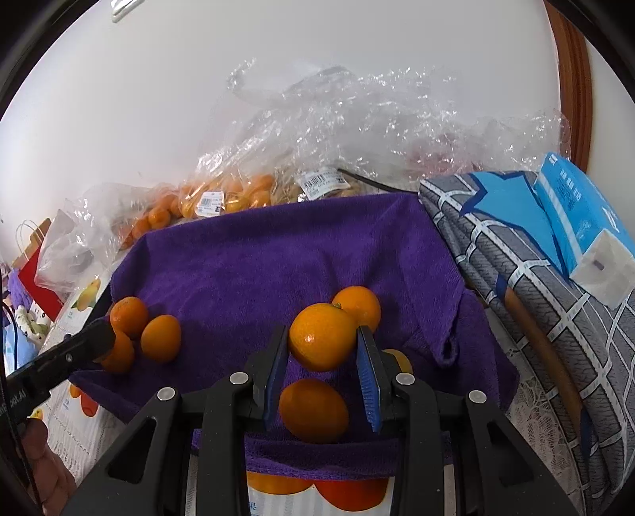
Is the orange at <322, 330> skinnier than 49mm?
A) Yes
B) No
A
Tell me whether the orange at <322, 330> has to head closer to the camera or farther from the camera to reach the towel at <232, 276>.
A) closer
B) farther
B
